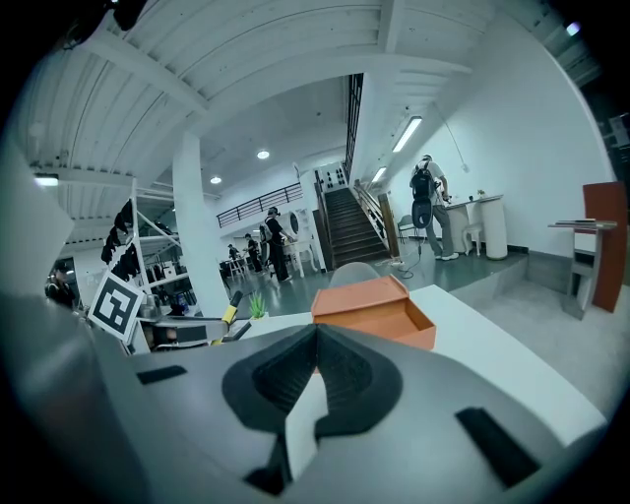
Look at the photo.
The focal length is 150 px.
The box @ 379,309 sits 1.2 feet from the camera.
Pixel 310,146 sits 21.2 feet from the camera.
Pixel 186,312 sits 4.2 feet from the camera.
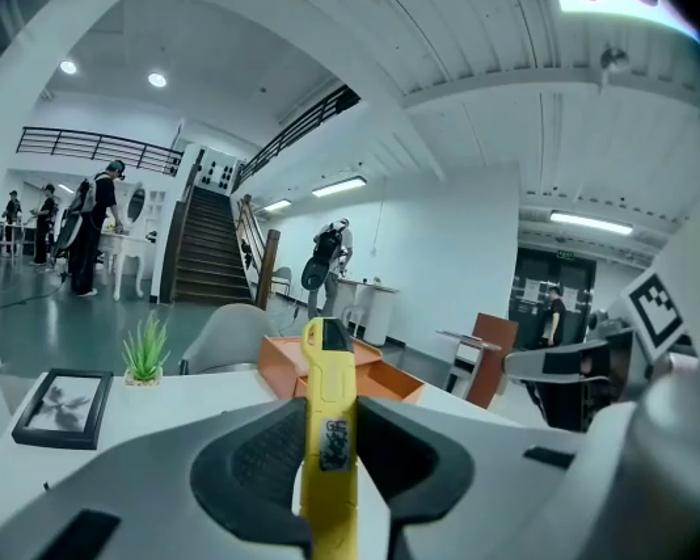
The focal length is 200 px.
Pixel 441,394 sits 1.5 feet from the camera.
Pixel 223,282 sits 9.9 feet from the camera.
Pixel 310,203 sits 15.3 feet from the camera.
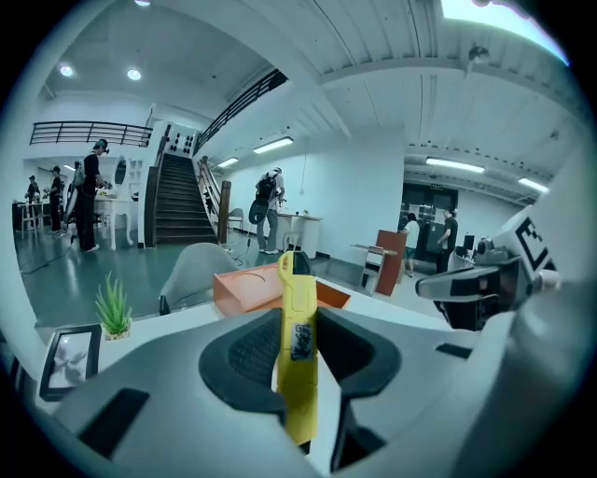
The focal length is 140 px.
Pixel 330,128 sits 8.0 feet from the camera.
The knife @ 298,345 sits 0.3 feet from the camera.
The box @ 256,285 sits 1.0 feet from the camera.
